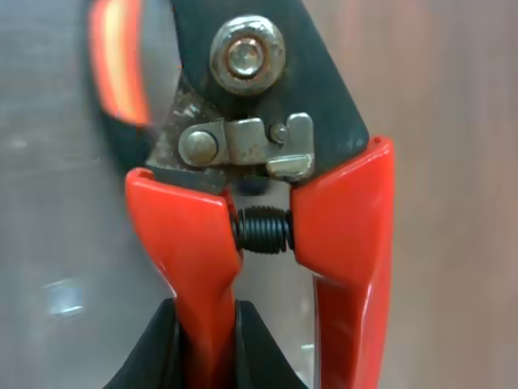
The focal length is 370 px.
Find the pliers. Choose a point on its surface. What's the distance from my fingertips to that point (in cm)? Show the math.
Where the fingertips would meet: pixel (205, 317), depth ≈ 9.5 cm
Pliers: pixel (264, 121), depth ≈ 6.5 cm
Forward = object depth - fingertip depth = 6.5 - 9.5 = -3.0 cm
Right of the fingertips ≈ 1.0 cm
Down from the fingertips ≈ -4.5 cm
Distance = √(forward² + right² + down²) = √((-3.0)² + 1.0² + (-4.5)²) = 5.5 cm
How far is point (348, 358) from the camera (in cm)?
7.5
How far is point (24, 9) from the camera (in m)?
0.106
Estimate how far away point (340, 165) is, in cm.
6.5
